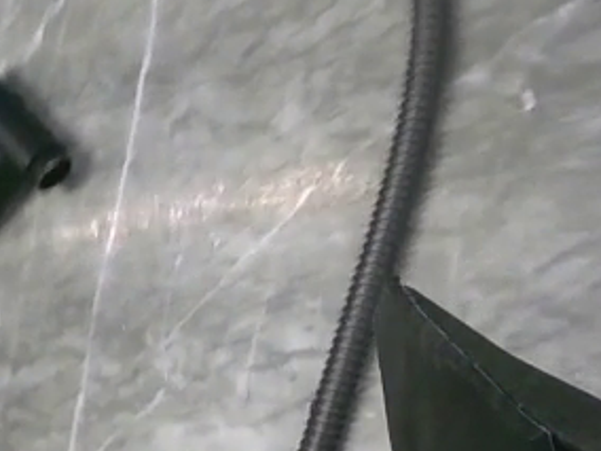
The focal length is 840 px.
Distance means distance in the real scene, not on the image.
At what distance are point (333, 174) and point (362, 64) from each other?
43 mm

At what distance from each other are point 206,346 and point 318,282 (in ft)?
0.180

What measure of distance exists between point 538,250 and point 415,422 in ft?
0.616

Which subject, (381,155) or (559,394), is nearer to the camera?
(559,394)

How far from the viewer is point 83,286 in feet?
1.176

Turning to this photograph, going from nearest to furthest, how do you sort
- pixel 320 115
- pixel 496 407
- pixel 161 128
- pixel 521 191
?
pixel 496 407 < pixel 521 191 < pixel 320 115 < pixel 161 128

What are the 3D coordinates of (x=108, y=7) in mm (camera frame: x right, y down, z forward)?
(-84, -95, 355)

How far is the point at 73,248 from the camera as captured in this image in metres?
0.360

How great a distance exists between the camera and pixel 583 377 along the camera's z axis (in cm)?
29.4

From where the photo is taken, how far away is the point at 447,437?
10.8 cm

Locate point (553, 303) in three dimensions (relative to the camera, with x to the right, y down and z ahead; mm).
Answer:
(86, 27, 297)

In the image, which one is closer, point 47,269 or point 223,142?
point 223,142

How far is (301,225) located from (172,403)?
0.305 ft

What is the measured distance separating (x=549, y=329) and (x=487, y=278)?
0.086ft

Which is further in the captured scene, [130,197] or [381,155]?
[130,197]

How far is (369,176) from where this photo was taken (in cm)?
31.7

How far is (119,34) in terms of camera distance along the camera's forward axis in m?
0.353

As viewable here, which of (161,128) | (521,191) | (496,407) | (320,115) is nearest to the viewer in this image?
(496,407)

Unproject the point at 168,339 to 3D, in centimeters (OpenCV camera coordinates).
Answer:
(-5.5, 4.8, 34.5)

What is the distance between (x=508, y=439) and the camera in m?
0.086

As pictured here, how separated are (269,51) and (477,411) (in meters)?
0.253

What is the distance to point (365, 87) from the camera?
1.043ft

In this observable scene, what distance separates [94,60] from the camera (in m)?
0.357
